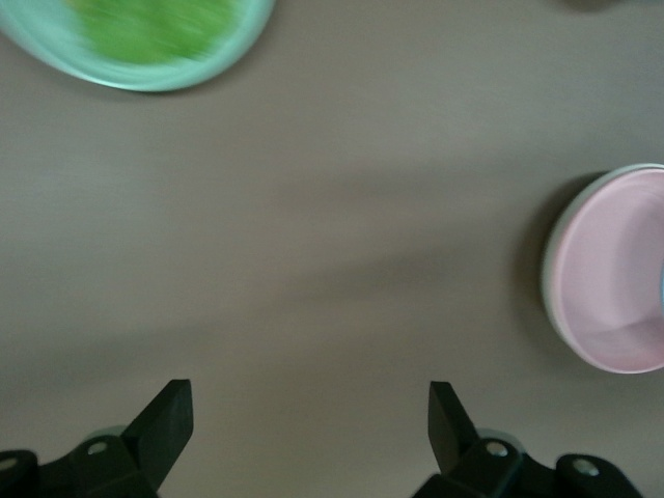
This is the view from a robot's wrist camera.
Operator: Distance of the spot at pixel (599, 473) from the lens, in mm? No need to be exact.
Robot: The camera is separated from the spot at pixel (599, 473) by 93 millimeters.
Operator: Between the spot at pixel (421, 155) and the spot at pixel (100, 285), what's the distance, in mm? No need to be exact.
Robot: The actual distance between the spot at pixel (421, 155) and the spot at pixel (100, 285) is close to 296 millimeters.
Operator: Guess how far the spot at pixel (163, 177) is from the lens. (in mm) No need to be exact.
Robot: The z-distance from the camera to the spot at pixel (163, 177) is 325 millimeters.
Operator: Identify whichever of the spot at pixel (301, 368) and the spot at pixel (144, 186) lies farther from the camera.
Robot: For the spot at pixel (301, 368) versus the spot at pixel (144, 186), the deeper object is the spot at pixel (301, 368).
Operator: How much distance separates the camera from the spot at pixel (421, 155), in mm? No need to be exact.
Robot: Seen from the camera, the spot at pixel (421, 155) lies at a depth of 361 millimeters.
